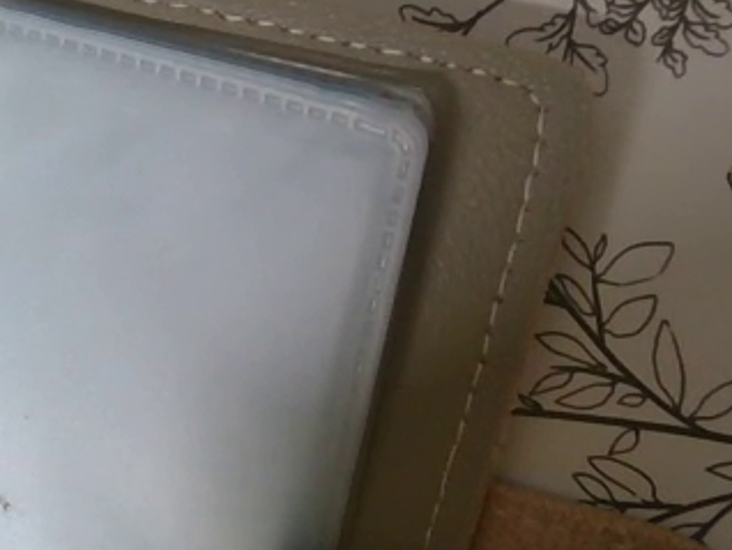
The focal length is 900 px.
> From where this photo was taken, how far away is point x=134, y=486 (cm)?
9.1 cm
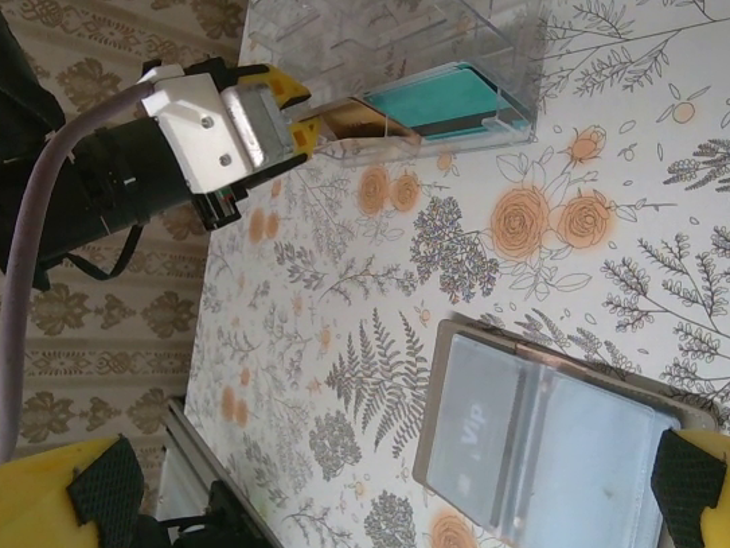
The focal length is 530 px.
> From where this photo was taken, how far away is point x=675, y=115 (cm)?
22.2 cm
